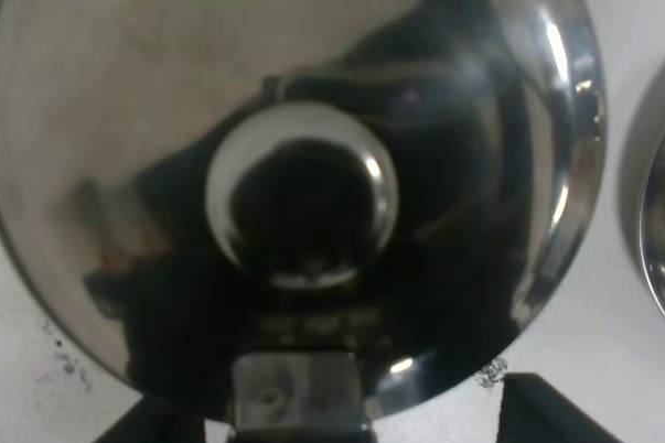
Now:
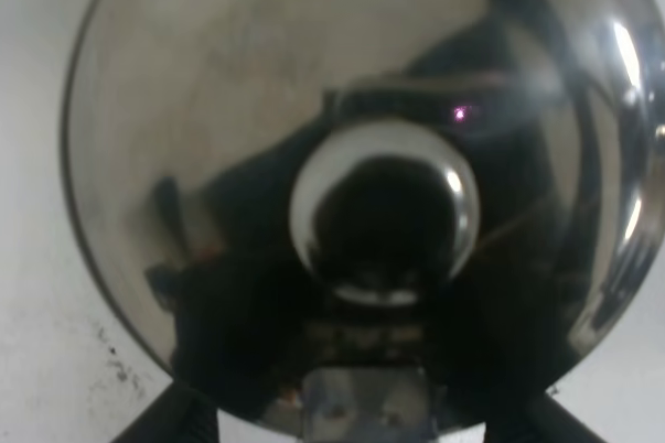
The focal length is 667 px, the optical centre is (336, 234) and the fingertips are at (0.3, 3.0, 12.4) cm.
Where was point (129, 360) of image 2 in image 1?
[76, 353]
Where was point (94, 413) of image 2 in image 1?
[41, 407]
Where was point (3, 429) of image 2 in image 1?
out of view
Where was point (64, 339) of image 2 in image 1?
[7, 333]
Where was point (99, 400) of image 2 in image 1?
[46, 393]
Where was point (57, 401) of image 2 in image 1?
[2, 395]
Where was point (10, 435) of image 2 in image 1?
out of view
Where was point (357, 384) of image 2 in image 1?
[286, 368]
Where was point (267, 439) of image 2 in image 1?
[217, 430]
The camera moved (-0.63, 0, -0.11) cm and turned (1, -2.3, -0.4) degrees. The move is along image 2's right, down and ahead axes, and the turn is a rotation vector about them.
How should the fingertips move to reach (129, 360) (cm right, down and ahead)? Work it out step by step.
Match in image 1: (76, 353)
Lens distortion: small
Without the rotation = (76, 353) rotated by (-1, 2.3, 0.4) degrees = (105, 362)
Parallax in x = 105 - 129 = -24 px
Pixels from centre = 105 - 336 = -231 px
Depth = (focal length * move right - pixels from centre * move ahead) / parallax = (667 * (-0.63) - (-231) * (-0.11)) / (-24) = (-420.21 - 25.41) / (-24) = -445.62 / (-24) = 18.6 cm
Right of the camera = (x - centre x) * depth / focal length = (129 - 336) * 18.6 / 667 = -5.8 cm
Down from the camera = (y - centre y) * depth / focal length = (360 - 234) * 18.6 / 667 = 3.5 cm
Offset = (right, down, depth) - fingertips = (-5.8, 3.5, 18.6) - (0.3, 3.0, 12.4) = (-6.1, 0.5, 6.2) cm
Would the fingertips close on that exact spot? no
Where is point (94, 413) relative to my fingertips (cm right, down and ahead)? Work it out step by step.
Match in image 1: (41, 407)
Lens distortion: small
Without the rotation = (41, 407) rotated by (-1, 2.3, 0.4) degrees = (70, 415)
Parallax in x = 70 - 94 = -24 px
Pixels from centre = 70 - 336 = -266 px
Depth = (focal length * move right - pixels from centre * move ahead) / parallax = (667 * (-0.63) - (-266) * (-0.11)) / (-24) = (-420.21 - 29.26) / (-24) = -449.47 / (-24) = 18.7 cm
Right of the camera = (x - centre x) * depth / focal length = (94 - 336) * 18.7 / 667 = -6.8 cm
Down from the camera = (y - centre y) * depth / focal length = (413 - 234) * 18.7 / 667 = 5.0 cm
Offset = (right, down, depth) - fingertips = (-6.8, 5.0, 18.7) - (0.3, 3.0, 12.4) = (-7.1, 2.0, 6.3) cm
Would the fingertips close on that exact spot? no
